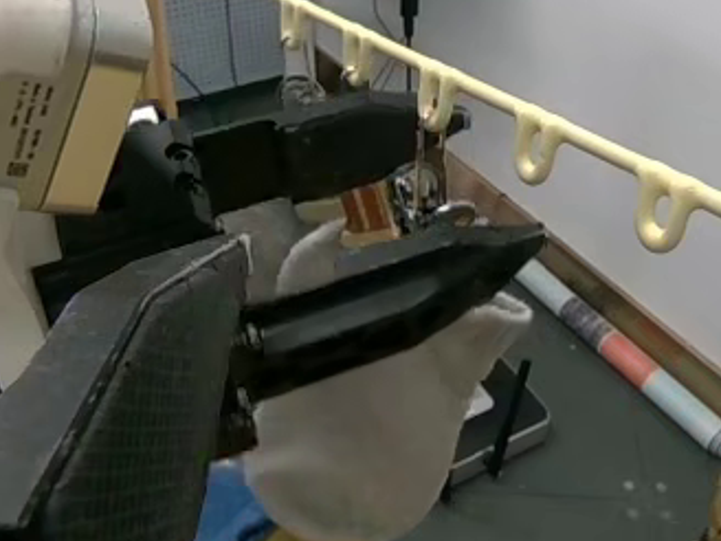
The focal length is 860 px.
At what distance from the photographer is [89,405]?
2.75 inches

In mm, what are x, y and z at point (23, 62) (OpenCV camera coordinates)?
(-48, -30, 128)

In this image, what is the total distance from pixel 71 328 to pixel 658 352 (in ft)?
4.12

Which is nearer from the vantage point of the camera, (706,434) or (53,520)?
(53,520)

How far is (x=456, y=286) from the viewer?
7.28 inches

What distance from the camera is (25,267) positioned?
0.517 ft

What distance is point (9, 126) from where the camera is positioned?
0.14 m

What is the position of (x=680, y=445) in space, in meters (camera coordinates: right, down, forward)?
(0.445, 0.244, 1.183)

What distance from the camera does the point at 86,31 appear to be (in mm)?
128

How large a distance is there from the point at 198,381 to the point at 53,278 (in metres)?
0.08

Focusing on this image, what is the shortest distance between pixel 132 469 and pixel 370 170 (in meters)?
0.16

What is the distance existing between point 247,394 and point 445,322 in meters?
0.04

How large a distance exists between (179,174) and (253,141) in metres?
0.04

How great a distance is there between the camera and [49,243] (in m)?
0.16

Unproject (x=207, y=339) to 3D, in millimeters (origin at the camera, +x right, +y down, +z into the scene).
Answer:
(-16, 7, 94)

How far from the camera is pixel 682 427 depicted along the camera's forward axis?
1205 millimetres

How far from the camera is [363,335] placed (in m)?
0.18

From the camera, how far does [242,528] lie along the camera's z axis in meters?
0.38
